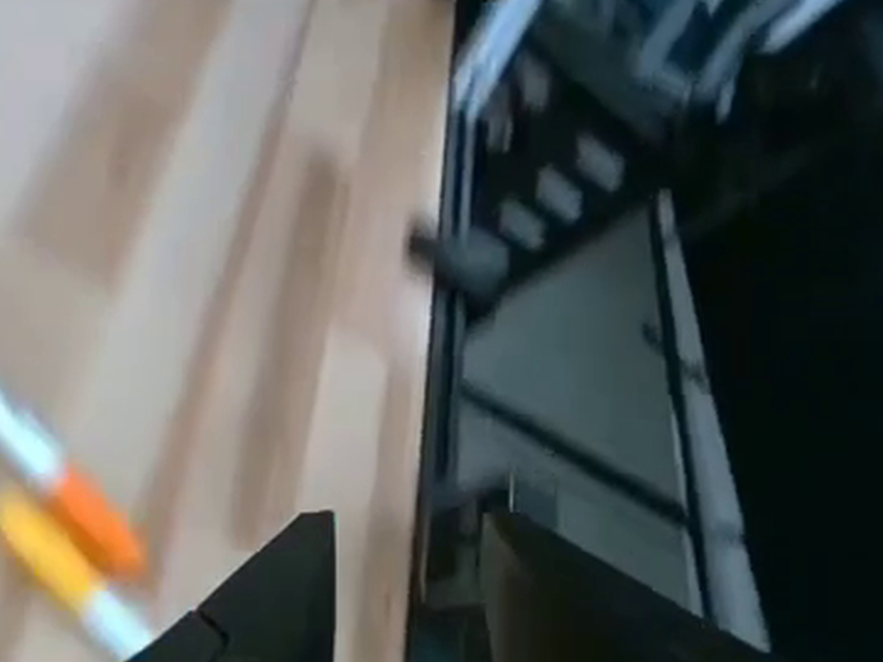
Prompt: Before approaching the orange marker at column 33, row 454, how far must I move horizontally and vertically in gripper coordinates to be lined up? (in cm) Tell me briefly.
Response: Go 10.1 cm to the left and 3.6 cm down.

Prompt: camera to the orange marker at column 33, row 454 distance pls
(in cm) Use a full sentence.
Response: In this image, the depth of the orange marker at column 33, row 454 is roughly 23.2 cm.

